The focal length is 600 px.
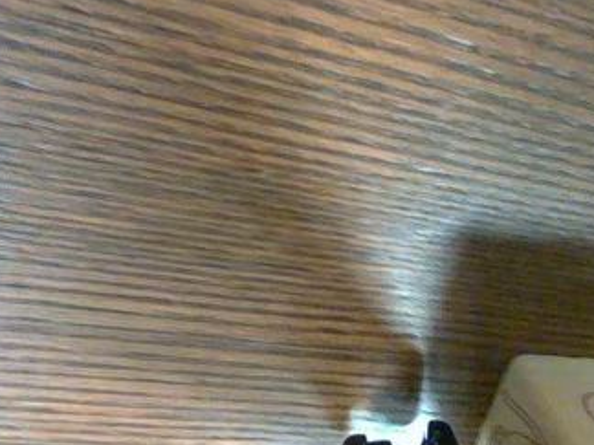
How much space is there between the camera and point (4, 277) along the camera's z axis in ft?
0.267

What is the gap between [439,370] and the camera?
0.095 metres

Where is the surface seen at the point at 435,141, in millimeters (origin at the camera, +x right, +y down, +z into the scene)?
(19, -11, 78)

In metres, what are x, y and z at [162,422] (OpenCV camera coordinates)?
(-0.020, 0.031, 0.094)

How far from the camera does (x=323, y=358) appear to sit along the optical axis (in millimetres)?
92

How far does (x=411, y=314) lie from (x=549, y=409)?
25 millimetres

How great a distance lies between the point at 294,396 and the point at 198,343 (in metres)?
0.018

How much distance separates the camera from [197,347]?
0.291ft

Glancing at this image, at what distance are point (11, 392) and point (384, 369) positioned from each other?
54 millimetres

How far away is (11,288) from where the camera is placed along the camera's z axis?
3.24 inches

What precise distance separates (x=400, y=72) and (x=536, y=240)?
0.110 feet

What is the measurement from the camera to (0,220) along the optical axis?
0.078 meters

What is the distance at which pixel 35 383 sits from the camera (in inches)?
3.49

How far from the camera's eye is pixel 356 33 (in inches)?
2.84

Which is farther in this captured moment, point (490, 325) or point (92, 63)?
point (490, 325)

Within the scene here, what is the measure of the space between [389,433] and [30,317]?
58 mm

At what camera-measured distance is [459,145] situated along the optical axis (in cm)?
7.9

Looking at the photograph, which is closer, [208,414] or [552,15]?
[552,15]

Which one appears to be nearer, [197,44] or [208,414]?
[197,44]

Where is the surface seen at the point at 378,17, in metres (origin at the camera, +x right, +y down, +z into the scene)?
(0.010, -0.024, 0.071)

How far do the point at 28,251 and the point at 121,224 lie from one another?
12 millimetres
